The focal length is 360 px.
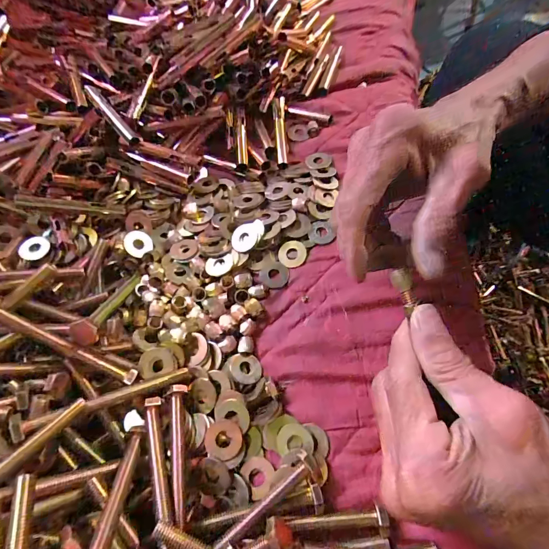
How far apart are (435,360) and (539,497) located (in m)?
0.064

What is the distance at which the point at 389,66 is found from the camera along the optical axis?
41.6cm

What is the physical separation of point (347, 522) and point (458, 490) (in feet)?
0.327

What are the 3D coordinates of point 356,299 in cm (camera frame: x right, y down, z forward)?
(6.4, 2.0, 28.3)

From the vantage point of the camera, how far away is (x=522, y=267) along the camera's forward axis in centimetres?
73.5

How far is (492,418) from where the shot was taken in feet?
0.519

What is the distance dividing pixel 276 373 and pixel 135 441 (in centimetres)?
10.4

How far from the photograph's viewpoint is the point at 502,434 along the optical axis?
154mm

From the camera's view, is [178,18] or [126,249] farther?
[178,18]

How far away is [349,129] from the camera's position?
364 mm

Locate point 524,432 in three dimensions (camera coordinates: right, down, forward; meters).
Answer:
(0.104, 0.065, 0.150)

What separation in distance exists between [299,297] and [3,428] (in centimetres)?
20.7

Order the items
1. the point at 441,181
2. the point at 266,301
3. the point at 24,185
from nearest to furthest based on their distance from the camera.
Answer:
the point at 441,181, the point at 266,301, the point at 24,185

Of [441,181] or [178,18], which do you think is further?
[178,18]

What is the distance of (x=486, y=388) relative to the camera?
166 millimetres

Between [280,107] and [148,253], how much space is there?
0.208 meters

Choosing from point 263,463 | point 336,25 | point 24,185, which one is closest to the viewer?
point 263,463

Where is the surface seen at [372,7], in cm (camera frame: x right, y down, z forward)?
(12.9, -35.1, 47.6)

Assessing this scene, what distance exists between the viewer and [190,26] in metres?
0.390

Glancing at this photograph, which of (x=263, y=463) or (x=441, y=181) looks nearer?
(x=441, y=181)

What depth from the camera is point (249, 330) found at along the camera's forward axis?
0.926 ft

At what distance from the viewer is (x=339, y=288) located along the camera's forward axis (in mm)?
290

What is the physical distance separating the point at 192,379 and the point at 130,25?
426mm
